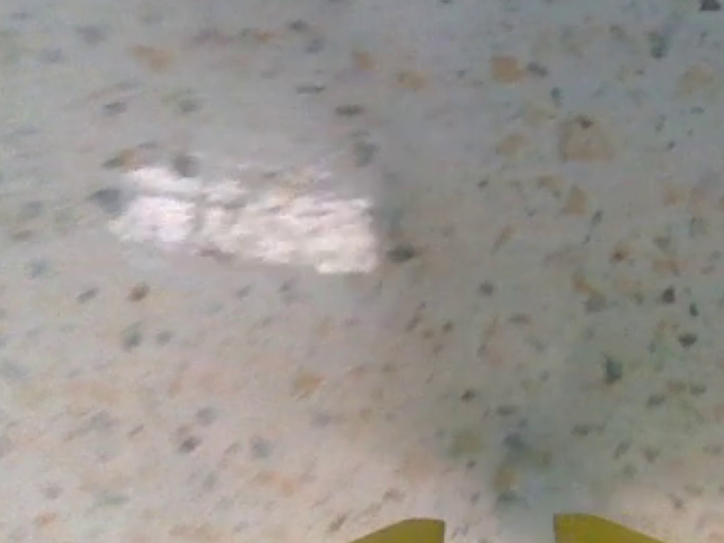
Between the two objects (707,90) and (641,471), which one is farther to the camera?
(641,471)

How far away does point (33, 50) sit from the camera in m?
0.09

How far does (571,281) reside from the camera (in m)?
0.08

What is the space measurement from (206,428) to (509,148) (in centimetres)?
5.5

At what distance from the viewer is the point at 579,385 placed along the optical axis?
90 mm

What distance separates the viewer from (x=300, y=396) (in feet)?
0.34

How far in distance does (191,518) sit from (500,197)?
6.7 cm

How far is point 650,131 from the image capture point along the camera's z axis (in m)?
0.07

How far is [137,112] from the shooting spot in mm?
88

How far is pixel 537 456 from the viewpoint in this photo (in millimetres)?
97

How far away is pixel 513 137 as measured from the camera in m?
0.08

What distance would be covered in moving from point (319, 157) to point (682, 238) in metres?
0.04

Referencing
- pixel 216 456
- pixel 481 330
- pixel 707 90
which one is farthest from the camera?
pixel 216 456

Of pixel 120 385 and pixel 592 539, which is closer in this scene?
pixel 592 539

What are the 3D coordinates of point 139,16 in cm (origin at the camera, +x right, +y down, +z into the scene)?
(-2.1, -2.4, 8.2)

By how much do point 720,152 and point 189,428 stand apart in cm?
7.3

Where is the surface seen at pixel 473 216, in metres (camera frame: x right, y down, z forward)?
(0.011, -0.005, 0.083)

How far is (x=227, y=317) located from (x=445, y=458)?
0.101 feet

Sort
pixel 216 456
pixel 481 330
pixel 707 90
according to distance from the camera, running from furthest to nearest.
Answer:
pixel 216 456 > pixel 481 330 > pixel 707 90

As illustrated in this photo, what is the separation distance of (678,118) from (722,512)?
0.05 m

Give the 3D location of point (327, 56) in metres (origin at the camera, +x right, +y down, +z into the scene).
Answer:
(-0.003, -0.020, 0.079)

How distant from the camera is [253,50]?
8.1 cm
